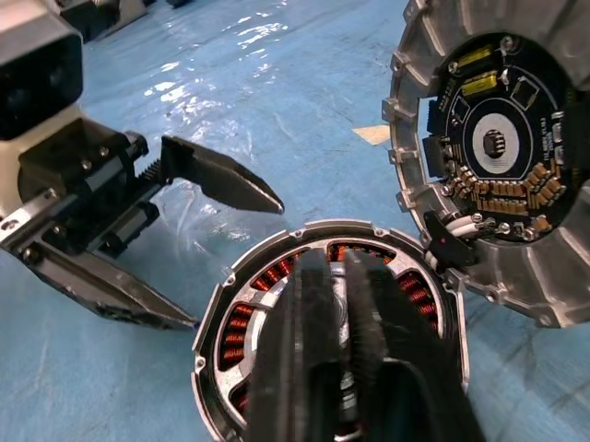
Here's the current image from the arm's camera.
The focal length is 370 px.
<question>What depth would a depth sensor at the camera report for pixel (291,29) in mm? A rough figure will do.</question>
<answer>Around 385 millimetres.</answer>
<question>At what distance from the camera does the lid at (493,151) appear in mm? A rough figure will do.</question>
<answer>Around 96 millimetres.</answer>
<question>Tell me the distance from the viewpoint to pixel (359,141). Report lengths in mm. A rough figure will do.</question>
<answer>Around 235 millimetres.</answer>
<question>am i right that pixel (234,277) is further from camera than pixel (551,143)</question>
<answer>Yes.</answer>
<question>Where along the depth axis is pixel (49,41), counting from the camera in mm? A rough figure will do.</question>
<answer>Around 123 millimetres.</answer>
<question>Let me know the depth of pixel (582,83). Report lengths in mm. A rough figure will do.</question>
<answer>Around 68 millimetres.</answer>
